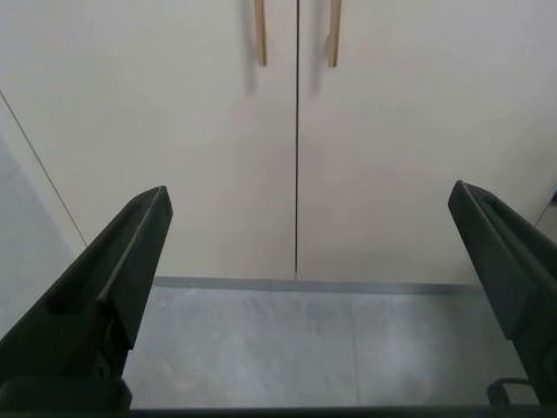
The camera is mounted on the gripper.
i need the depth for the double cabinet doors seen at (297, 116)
484 mm.
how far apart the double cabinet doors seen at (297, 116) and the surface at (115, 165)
273 mm.
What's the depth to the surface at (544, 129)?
476 mm.
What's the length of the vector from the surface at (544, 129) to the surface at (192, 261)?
581 mm.
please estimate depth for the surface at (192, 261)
702 mm.
